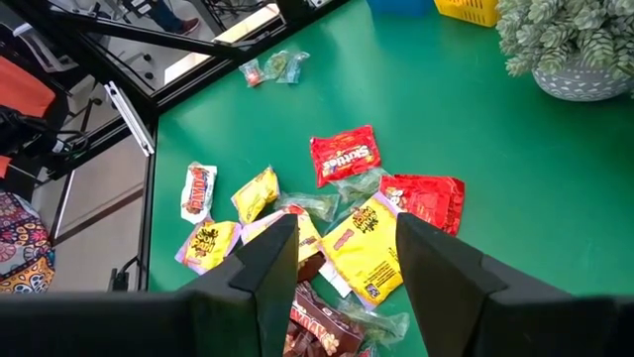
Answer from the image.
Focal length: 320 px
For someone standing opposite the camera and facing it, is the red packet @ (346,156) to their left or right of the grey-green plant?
Right.
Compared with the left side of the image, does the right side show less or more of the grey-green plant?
More.
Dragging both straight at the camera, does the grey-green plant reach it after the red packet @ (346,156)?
No.
